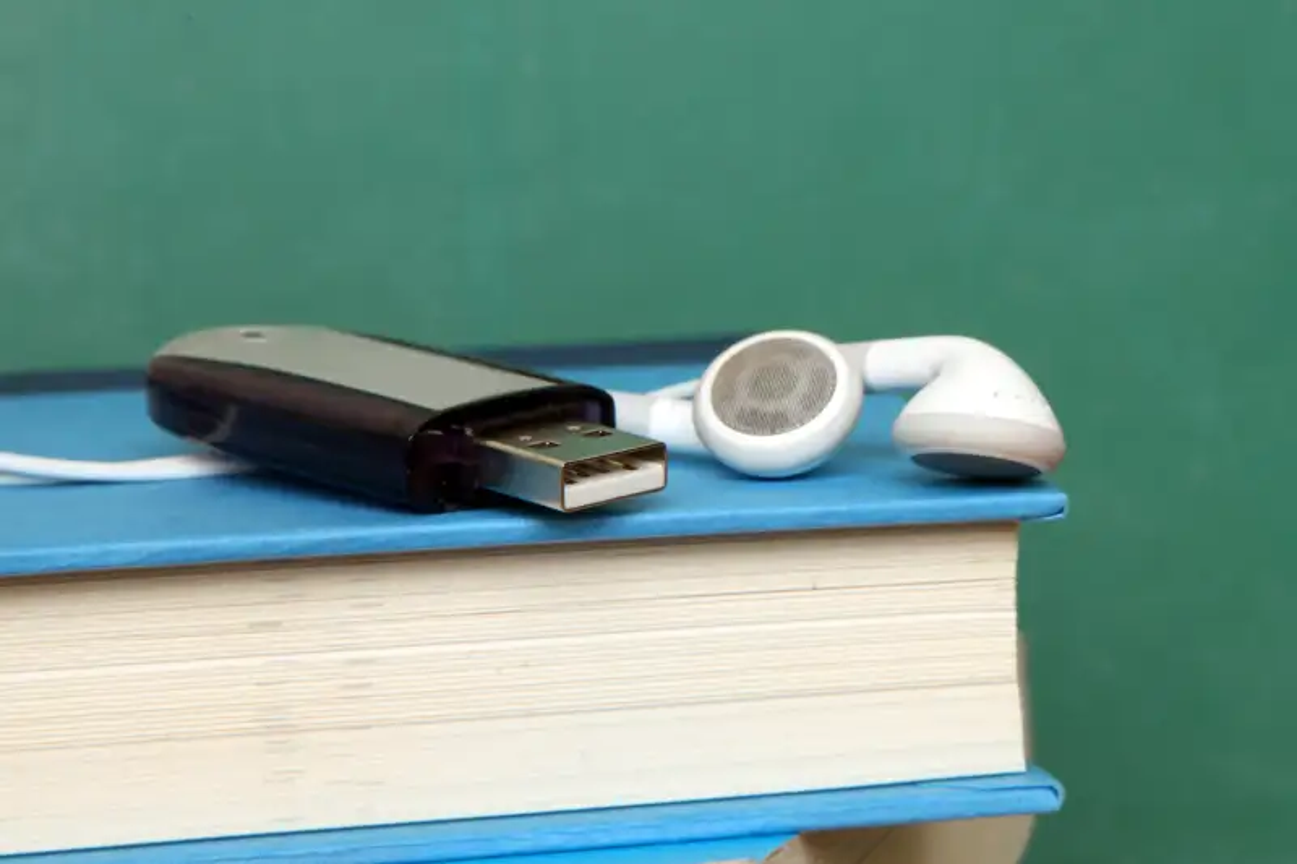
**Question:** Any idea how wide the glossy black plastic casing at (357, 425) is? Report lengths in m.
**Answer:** 0.018 meters

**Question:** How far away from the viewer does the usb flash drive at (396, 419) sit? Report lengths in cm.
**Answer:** 24.6 centimeters

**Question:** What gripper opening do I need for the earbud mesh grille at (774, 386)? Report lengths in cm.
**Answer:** 1.5 centimeters

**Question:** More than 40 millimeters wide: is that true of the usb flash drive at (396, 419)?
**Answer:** no

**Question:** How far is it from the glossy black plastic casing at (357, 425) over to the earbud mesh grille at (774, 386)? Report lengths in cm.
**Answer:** 4.9 centimeters

